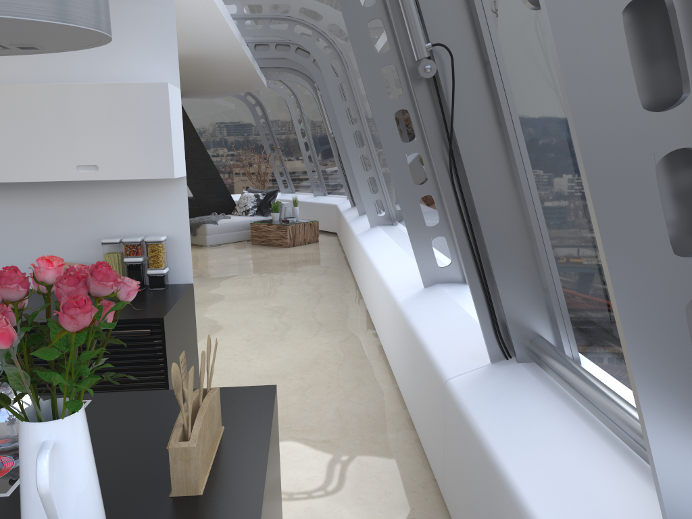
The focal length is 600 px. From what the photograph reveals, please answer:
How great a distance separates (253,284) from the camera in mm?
7754

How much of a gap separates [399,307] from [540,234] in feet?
5.50

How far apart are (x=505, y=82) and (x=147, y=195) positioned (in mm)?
2296

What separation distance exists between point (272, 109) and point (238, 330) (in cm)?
898

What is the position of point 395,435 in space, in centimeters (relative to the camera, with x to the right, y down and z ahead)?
(29, 103, 352)

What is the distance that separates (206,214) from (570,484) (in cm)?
1203

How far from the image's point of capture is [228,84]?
10.8 meters

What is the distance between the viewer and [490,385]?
2.47 m

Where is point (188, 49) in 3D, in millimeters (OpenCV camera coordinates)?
(-1885, -2507, 7159)

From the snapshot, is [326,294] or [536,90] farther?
[326,294]

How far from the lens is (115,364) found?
300cm

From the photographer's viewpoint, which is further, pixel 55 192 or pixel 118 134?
pixel 55 192

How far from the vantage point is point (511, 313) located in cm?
253

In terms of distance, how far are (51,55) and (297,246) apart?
752 centimetres

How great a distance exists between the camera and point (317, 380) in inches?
173

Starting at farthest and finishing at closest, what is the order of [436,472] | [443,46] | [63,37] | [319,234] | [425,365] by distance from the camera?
[319,234], [425,365], [436,472], [443,46], [63,37]

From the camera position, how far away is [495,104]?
7.80 feet

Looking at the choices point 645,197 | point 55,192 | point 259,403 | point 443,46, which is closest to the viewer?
point 645,197

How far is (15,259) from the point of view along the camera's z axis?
3661 mm

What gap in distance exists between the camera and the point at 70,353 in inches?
42.5

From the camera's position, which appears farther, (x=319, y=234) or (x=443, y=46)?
(x=319, y=234)

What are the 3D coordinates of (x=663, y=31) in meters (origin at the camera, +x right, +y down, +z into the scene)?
(0.64, -0.46, 1.20)

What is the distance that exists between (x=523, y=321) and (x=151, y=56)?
102 inches
